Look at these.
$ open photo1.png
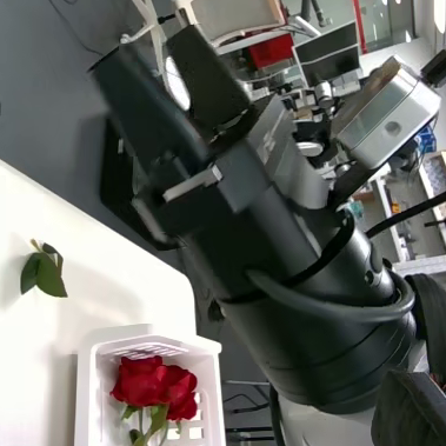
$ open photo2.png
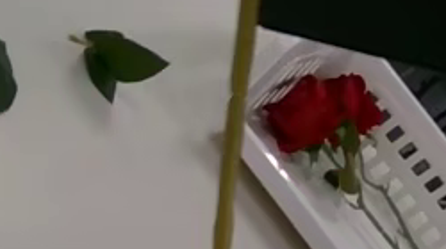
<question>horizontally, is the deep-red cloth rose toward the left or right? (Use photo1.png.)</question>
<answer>Left</answer>
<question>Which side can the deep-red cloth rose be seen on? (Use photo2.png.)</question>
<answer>Right</answer>
